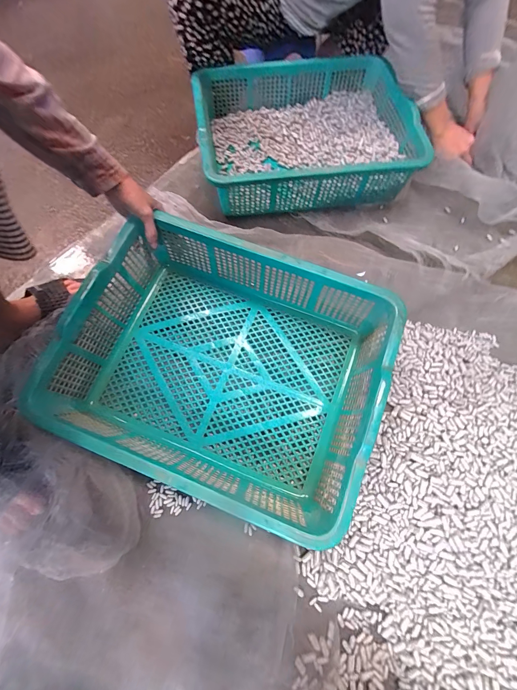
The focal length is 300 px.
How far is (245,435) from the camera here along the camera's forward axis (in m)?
0.52

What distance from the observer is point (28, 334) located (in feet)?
1.56

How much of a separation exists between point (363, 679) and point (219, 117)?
114.1 centimetres

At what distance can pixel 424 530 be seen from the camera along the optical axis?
17.84 inches

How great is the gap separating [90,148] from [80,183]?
5.6cm

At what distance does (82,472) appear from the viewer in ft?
1.62

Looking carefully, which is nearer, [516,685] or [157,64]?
[516,685]

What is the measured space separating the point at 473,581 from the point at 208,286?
2.071 feet

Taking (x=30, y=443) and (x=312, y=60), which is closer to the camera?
(x=30, y=443)

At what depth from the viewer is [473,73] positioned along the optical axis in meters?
0.78

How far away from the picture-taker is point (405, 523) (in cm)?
45.6

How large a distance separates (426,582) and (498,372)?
1.242 ft

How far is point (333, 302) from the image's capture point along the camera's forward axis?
53.4cm

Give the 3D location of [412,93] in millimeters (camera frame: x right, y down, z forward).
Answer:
(339, -555, 670)

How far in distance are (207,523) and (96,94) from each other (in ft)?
4.76

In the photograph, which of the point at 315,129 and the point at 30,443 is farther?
the point at 315,129

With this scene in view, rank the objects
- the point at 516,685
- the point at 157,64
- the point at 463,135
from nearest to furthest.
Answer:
the point at 516,685
the point at 463,135
the point at 157,64

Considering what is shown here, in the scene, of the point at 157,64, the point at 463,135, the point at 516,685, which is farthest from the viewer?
the point at 157,64

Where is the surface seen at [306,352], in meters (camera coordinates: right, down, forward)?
(0.089, 0.014, 0.562)

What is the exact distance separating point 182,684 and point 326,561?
0.24 metres

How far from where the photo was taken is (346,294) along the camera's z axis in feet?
1.65

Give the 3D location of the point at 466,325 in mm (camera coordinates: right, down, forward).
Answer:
(418, -40, 608)

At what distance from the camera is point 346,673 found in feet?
1.36
